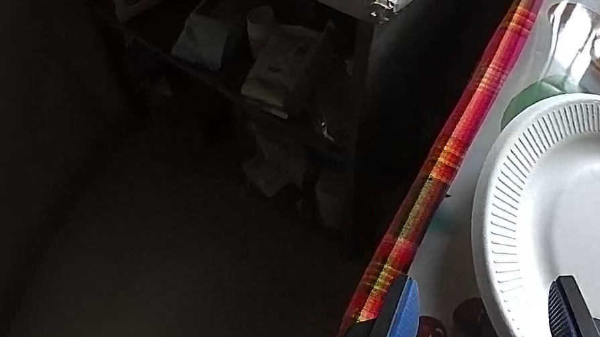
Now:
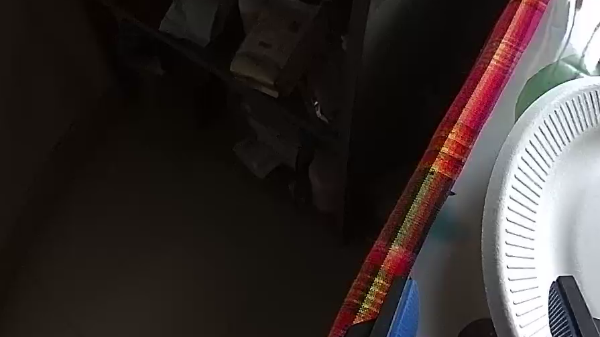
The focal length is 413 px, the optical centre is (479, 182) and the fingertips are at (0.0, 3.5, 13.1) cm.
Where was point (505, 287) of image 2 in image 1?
[492, 275]
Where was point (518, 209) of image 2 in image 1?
[502, 206]
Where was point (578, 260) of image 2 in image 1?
[557, 249]
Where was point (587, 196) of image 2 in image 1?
[564, 196]
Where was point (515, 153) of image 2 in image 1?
[498, 160]
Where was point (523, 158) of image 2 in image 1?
[505, 164]
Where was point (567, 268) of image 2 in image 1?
[547, 256]
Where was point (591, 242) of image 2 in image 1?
[568, 234]
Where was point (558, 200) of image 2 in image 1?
[537, 199]
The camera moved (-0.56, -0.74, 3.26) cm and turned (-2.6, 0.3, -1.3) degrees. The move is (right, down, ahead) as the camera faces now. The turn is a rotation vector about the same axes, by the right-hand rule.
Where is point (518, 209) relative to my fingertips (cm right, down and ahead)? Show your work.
Match in image 1: (502, 206)
Lens distortion: small
Corrected for the turn = (502, 206) rotated by (2.6, -0.3, 1.3) degrees = (499, 188)
Disparity in y = 188 - 209 = -21 px
Pixels from centre = 188 - 182 = 6 px
Depth = (focal length * move down - pixels from centre * move ahead) / disparity = (413 * (-0.74) - 6 * 3.26) / (-21) = (-305.62 - 19.56) / (-21) = -325.18 / (-21) = 15.5 cm
Right of the camera = (x - centre x) * depth / focal length = (518 - 479) * 15.5 / 413 = 1.5 cm
Down from the camera = (y - centre y) * depth / focal length = (209 - 182) * 15.5 / 413 = 1.0 cm
From the fingertips = (right, down, depth) - fingertips = (1.5, 1.0, 15.5) - (0.0, 3.5, 13.1) = (1.5, -2.5, 2.4) cm
Between the fingers? no
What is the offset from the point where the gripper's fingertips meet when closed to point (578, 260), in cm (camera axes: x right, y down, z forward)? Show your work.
Match in image 1: (557, 249)
Lens distortion: small
Corrected for the turn = (557, 249) rotated by (2.6, -0.3, 1.3) degrees = (553, 232)
Disparity in y = 232 - 260 = -28 px
Pixels from centre = 232 - 182 = 50 px
Depth = (focal length * move down - pixels from centre * move ahead) / disparity = (413 * (-0.74) - 50 * 3.26) / (-28) = (-305.62 - 163) / (-28) = -468.62 / (-28) = 16.7 cm
Right of the camera ≈ 4.2 cm
Down from the camera ≈ 3.3 cm
From the fingertips = (right, down, depth) - fingertips = (4.2, 3.3, 16.7) - (0.0, 3.5, 13.1) = (4.2, -0.2, 3.6) cm
Between the fingers? no
